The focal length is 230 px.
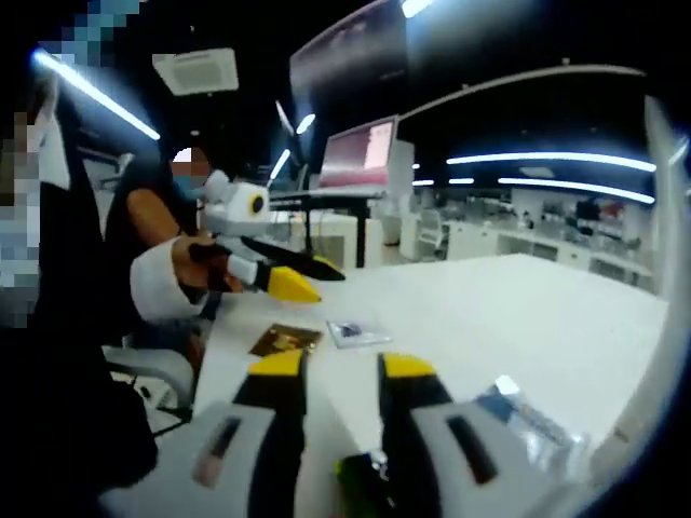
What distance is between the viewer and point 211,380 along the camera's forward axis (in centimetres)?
14.8

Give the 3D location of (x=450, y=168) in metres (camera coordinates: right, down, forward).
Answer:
(2.517, -2.051, 4.628)

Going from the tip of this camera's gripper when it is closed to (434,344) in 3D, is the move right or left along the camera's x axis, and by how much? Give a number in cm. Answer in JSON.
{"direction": "right", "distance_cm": 8.8}

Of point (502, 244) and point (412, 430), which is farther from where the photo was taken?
point (502, 244)

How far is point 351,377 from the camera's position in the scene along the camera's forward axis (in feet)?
0.574

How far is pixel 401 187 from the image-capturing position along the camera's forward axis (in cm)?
454.0

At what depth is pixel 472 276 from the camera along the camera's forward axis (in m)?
0.473

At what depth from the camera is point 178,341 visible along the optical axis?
31.2 centimetres

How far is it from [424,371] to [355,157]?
705 millimetres

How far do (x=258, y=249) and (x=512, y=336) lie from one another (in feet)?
1.122

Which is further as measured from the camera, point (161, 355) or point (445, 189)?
point (445, 189)

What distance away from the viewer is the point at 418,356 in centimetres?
20.2

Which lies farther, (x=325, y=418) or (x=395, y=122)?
(x=395, y=122)

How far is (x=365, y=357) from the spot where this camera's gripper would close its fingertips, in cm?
8.7

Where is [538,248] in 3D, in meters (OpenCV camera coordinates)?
(2.596, -0.095, 2.192)

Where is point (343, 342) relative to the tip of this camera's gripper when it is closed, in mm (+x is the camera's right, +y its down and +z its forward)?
(-11, 37, 100)

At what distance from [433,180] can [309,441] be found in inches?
217.12

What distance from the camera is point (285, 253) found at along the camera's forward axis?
272 millimetres

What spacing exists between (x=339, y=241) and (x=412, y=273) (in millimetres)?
1491

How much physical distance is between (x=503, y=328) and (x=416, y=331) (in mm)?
128

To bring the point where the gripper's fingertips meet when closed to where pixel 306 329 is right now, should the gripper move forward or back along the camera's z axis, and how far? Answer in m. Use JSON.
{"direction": "forward", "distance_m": 0.121}

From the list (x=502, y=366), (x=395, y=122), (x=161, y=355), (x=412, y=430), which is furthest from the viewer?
(x=395, y=122)

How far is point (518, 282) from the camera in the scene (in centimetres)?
42.3

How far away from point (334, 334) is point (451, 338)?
137mm

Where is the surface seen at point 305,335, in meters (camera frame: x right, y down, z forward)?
(-0.043, 0.088, 0.238)

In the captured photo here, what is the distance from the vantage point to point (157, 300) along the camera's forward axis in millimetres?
208

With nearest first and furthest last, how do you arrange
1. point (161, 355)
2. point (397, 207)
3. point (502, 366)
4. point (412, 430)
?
1. point (412, 430)
2. point (502, 366)
3. point (161, 355)
4. point (397, 207)
